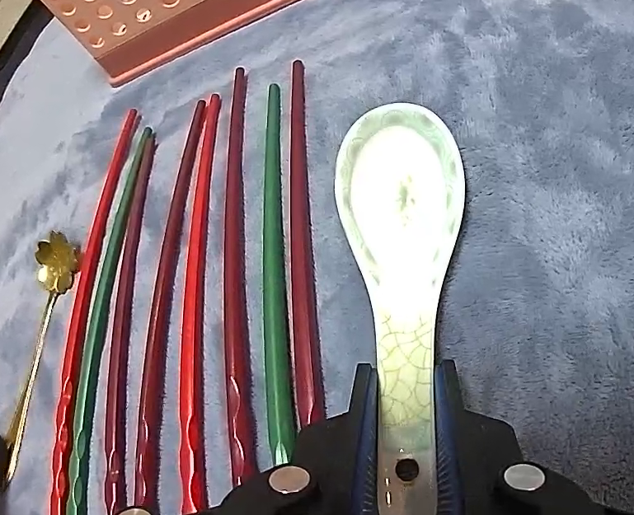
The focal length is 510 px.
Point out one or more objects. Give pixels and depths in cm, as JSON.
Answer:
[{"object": "pale green ceramic spoon", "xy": [399, 188], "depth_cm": 14.5}, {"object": "gold spoon", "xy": [55, 262], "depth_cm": 21.5}, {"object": "chopsticks", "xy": [193, 278], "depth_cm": 17.7}]

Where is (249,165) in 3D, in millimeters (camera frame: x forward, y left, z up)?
(194, 27, 35)

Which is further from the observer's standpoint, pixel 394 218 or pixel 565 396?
pixel 394 218

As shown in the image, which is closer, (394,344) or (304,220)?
(394,344)

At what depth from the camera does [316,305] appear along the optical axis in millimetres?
154

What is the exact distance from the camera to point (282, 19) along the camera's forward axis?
0.236 metres

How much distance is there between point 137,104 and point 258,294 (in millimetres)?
155

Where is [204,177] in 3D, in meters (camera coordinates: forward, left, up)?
(0.198, 0.045, 0.031)

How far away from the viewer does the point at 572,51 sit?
150 mm

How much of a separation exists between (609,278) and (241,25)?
0.220 meters

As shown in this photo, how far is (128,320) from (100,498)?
0.069 meters

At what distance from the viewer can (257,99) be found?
211 millimetres

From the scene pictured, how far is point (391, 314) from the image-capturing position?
0.133m

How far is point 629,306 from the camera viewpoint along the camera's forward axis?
0.365 feet

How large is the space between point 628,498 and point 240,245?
5.56 inches

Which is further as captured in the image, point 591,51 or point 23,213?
point 23,213

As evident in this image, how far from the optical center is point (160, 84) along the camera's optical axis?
0.258m

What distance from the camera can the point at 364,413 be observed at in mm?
98
